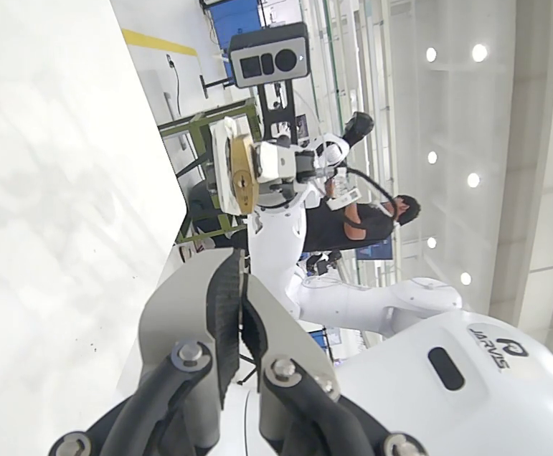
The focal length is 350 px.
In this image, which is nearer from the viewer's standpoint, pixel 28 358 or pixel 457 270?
pixel 28 358

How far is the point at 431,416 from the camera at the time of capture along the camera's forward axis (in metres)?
0.365

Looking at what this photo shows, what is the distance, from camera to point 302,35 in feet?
0.954

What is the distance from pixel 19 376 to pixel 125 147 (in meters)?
0.430

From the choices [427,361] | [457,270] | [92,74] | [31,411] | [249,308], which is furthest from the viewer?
[457,270]

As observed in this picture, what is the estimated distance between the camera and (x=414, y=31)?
5268mm

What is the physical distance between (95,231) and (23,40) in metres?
0.231

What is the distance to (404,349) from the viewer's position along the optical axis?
0.464m

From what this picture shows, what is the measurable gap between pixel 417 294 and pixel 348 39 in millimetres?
5813

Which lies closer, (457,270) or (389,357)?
(389,357)

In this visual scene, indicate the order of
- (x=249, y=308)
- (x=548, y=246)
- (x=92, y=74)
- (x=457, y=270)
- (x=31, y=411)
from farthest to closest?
(x=457, y=270)
(x=548, y=246)
(x=92, y=74)
(x=31, y=411)
(x=249, y=308)

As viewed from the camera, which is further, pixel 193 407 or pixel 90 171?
pixel 90 171

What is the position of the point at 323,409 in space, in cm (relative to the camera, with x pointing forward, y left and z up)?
(7.6, -1.1, -4.2)

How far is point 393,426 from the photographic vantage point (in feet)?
1.225

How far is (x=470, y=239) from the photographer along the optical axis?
16.476 ft

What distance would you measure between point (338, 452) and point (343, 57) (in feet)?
20.544

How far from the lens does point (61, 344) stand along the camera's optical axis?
12.36 inches

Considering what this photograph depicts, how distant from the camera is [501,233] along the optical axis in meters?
4.463

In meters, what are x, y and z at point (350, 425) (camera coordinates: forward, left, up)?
(0.073, -0.017, -0.044)

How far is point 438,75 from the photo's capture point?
5216 millimetres

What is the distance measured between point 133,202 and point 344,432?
56.8 centimetres

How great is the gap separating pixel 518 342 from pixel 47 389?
52.5cm

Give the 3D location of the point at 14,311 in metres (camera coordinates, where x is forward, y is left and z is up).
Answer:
(0.271, 0.230, -0.071)
